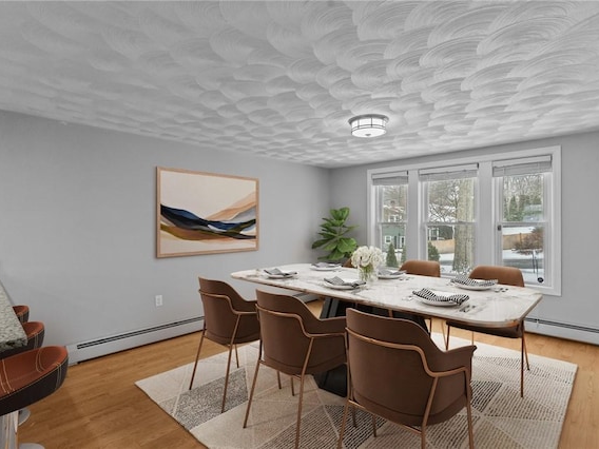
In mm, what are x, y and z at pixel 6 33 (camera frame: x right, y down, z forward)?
(-1436, -941, 1733)

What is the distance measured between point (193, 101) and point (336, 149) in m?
2.11

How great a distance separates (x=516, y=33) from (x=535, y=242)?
3076mm

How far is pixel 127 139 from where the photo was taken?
11.8 ft

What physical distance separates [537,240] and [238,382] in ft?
12.0

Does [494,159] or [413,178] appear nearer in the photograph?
[494,159]

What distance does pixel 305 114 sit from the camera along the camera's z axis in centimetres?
302

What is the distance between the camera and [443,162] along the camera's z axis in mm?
4582

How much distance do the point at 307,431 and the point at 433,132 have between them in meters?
2.99

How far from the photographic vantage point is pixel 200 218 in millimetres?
4177

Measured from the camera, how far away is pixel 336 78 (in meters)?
2.26

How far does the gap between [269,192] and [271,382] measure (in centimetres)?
279

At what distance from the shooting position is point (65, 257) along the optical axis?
323 cm

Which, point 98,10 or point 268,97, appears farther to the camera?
point 268,97

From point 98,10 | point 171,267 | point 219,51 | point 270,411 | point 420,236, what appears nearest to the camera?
point 98,10

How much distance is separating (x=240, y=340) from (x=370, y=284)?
3.40 ft

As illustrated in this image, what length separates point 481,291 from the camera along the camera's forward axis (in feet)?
7.63

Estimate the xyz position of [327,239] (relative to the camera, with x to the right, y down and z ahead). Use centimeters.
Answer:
(45, 24, 544)

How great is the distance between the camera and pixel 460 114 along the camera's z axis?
118 inches

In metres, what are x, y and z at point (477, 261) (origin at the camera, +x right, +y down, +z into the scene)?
(2.28, 0.48, 4.33)

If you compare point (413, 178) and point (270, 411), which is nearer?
point (270, 411)

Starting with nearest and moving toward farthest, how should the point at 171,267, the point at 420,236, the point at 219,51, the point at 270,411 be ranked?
the point at 219,51 < the point at 270,411 < the point at 171,267 < the point at 420,236

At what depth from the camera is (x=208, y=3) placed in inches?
59.2
